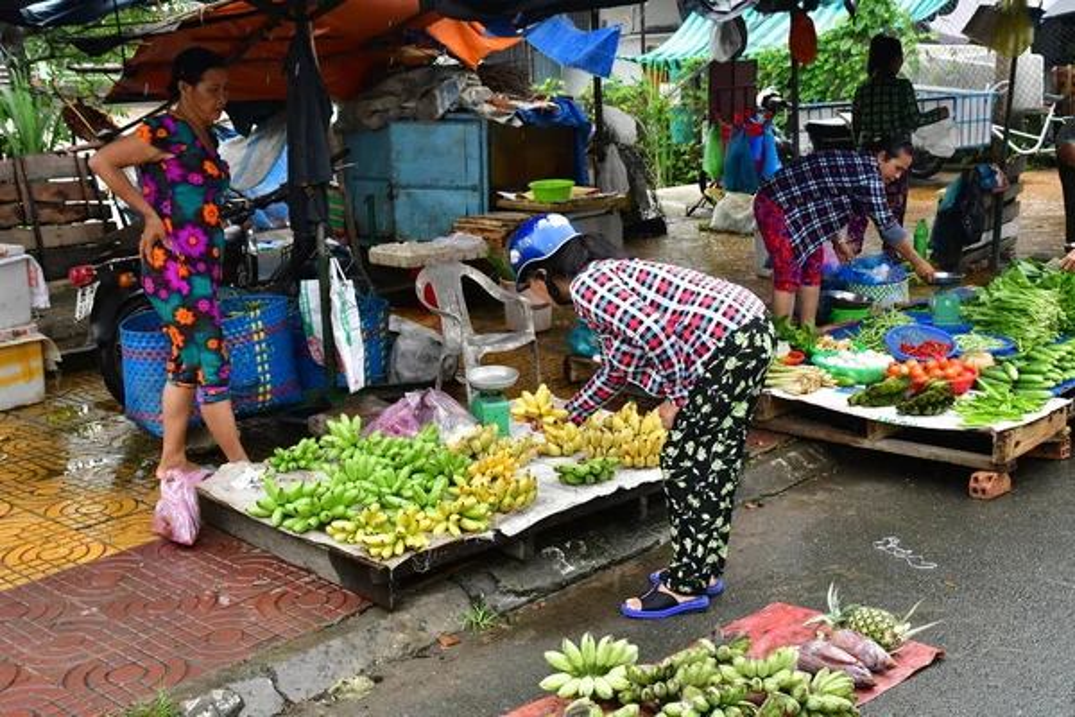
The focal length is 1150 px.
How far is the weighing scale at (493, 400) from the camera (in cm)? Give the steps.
Endpoints: (501, 365), (501, 436)
Real span ≈ 38.2 cm
Span in pixels = 436 - 365 = 71 px
Distance = focal length · real span / span in pixels = 1150 · 38.2 / 71 = 618.7 cm
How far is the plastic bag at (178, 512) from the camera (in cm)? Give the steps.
Endpoints: (180, 470), (175, 543)
Real span ≈ 34.2 cm
Span in pixels = √((180 - 175)² + (543 - 470)²) = 73 px
Distance = focal length · real span / span in pixels = 1150 · 34.2 / 73 = 538.8 cm
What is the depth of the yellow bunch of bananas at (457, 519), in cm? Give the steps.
Endpoints: (432, 521), (490, 511)
Real span ≈ 25.5 cm
Span in pixels = √((490 - 432)² + (521 - 511)²) = 59 px
Distance = focal length · real span / span in pixels = 1150 · 25.5 / 59 = 497.0 cm
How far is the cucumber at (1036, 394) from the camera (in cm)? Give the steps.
Endpoints: (1014, 394), (1054, 394)
Real span ≈ 22.8 cm
Span in pixels = 1054 - 1014 = 40 px
Distance = focal length · real span / span in pixels = 1150 · 22.8 / 40 = 655.5 cm
